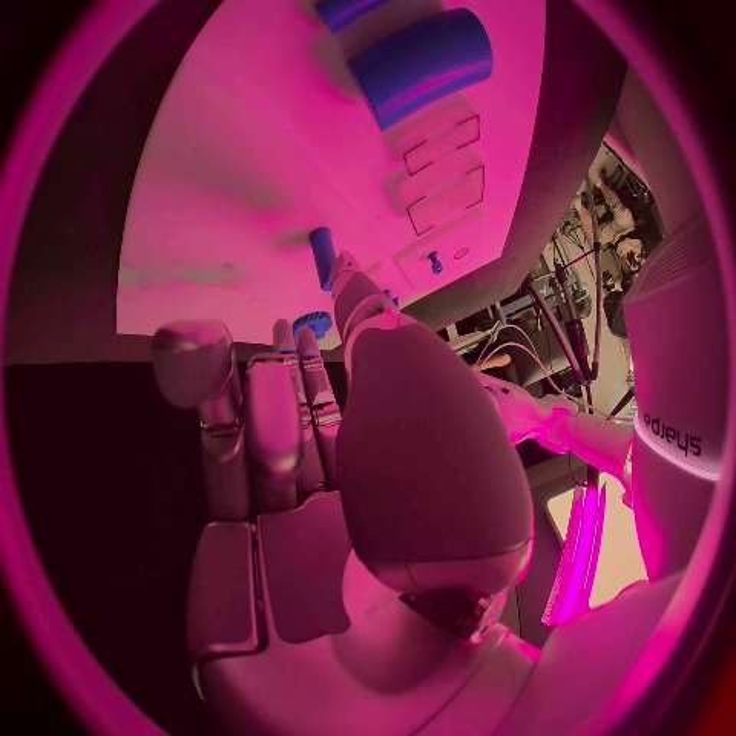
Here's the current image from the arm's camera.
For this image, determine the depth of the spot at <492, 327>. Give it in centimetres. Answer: 138.0 centimetres
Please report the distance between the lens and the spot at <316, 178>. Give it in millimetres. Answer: 114 millimetres
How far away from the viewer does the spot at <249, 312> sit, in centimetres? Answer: 21.5 centimetres
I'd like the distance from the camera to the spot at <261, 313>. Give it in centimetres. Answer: 22.8 centimetres
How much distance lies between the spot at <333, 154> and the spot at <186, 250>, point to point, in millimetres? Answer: 119 millimetres
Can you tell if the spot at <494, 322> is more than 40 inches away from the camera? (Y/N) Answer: Y
